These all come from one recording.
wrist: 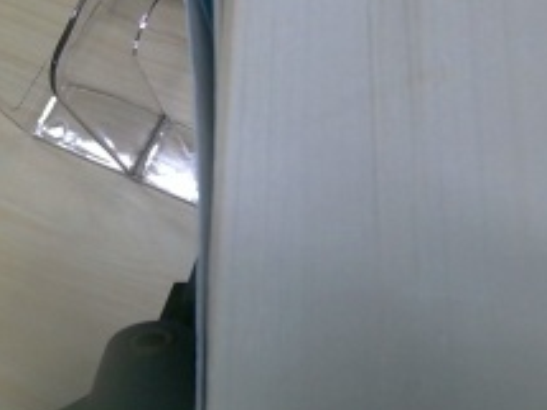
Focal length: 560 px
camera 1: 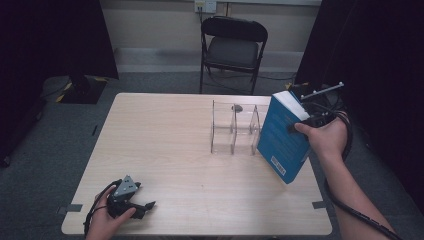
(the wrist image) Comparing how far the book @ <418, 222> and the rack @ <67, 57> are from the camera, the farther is the rack.
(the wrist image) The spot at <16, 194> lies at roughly fourteen inches from the camera.
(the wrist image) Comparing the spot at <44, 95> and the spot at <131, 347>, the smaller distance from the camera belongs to the spot at <131, 347>.
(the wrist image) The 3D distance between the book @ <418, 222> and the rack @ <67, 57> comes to nine inches.
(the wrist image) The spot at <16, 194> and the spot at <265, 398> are thirteen inches apart.
